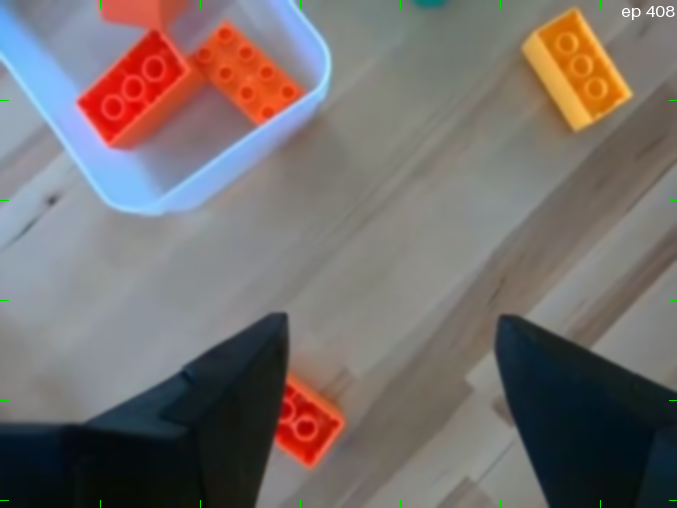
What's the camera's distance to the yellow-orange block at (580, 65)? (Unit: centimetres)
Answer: 27.1 cm
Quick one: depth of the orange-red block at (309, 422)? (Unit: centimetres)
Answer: 25.5 cm
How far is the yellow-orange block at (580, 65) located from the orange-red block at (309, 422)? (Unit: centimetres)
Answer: 26.5 cm
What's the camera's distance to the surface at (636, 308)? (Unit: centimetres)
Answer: 28.1 cm
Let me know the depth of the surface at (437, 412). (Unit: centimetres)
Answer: 27.6 cm
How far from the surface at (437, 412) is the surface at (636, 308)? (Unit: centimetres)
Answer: 14.4 cm
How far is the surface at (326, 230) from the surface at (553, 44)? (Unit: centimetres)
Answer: 17.6 cm
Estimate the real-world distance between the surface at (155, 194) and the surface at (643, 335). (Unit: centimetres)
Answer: 31.6 cm
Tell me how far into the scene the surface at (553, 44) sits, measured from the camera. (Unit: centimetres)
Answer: 26.8 cm
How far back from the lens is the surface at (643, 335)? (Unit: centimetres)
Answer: 28.0 cm
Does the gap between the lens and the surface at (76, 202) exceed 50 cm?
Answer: No
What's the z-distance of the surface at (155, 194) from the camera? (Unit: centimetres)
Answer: 27.7 cm
